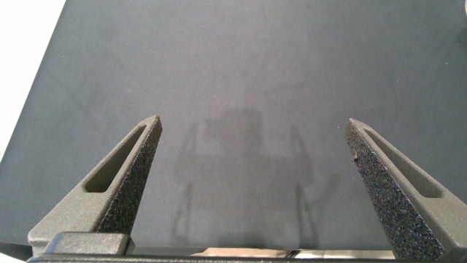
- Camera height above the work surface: 23.3 cm
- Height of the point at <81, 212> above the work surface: 16.2 cm
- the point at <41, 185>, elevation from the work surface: 0.0 cm
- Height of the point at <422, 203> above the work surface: 15.6 cm
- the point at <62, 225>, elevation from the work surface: 16.4 cm
